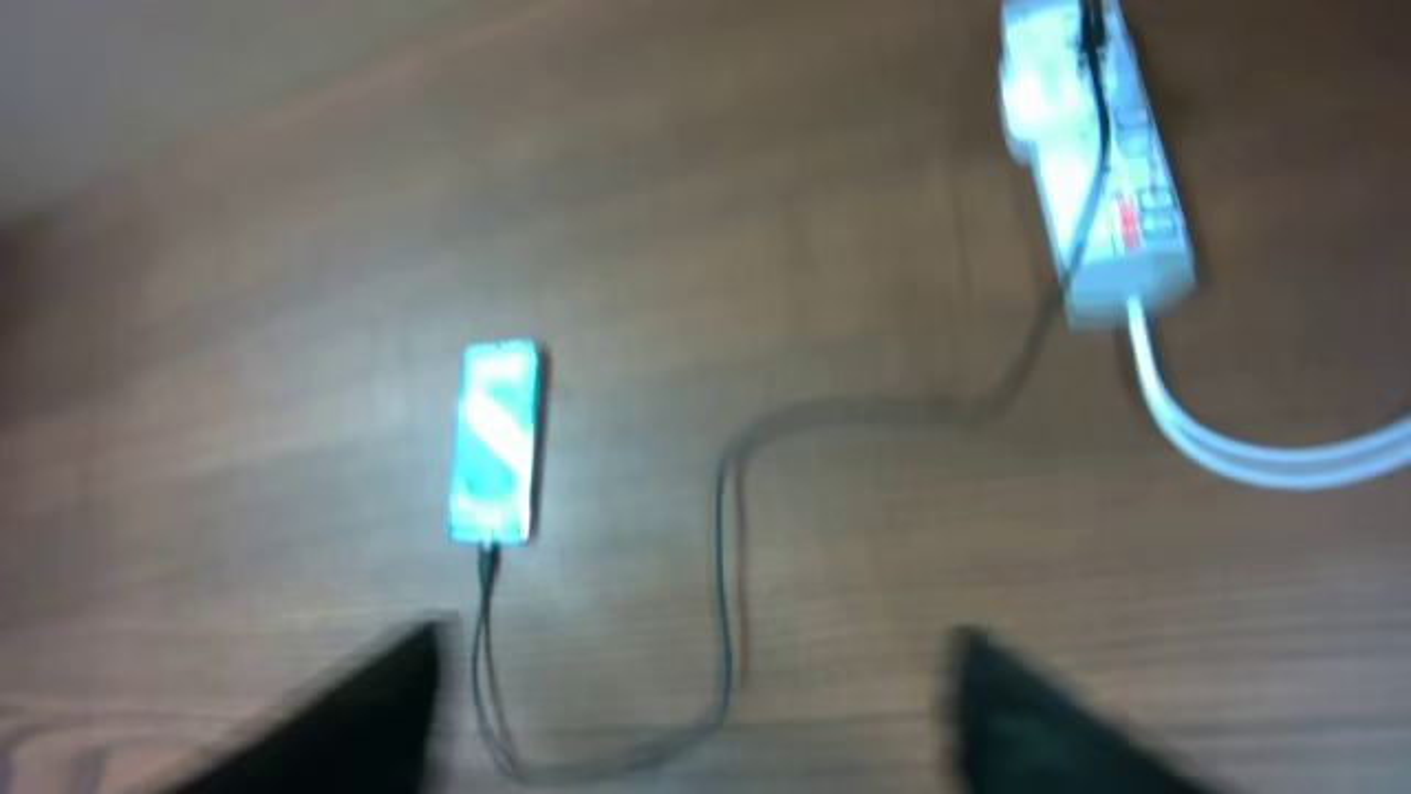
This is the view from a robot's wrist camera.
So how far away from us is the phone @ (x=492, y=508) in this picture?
525 millimetres
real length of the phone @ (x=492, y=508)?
153 millimetres
